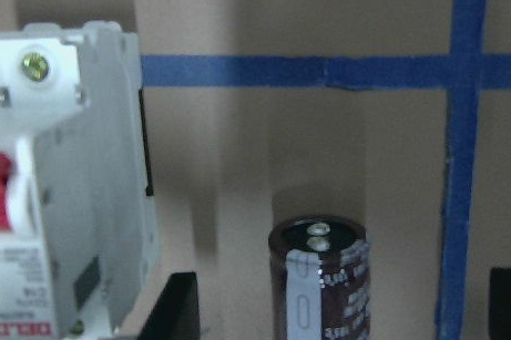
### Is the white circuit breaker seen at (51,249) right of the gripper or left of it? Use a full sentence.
Aligning the TCP with the white circuit breaker seen at (51,249) requires a shift to the left.

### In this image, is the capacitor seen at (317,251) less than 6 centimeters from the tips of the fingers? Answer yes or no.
yes

